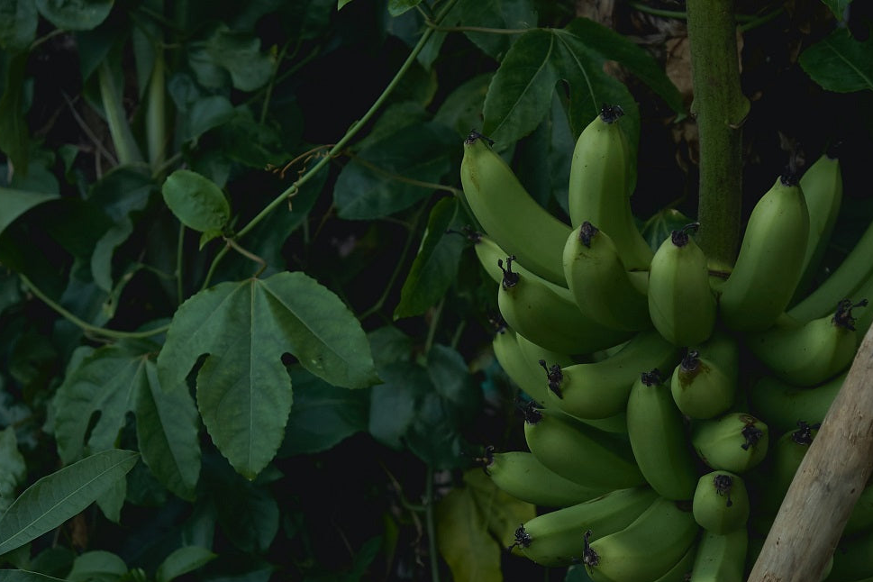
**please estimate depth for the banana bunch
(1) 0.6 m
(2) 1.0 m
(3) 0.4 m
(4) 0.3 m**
2

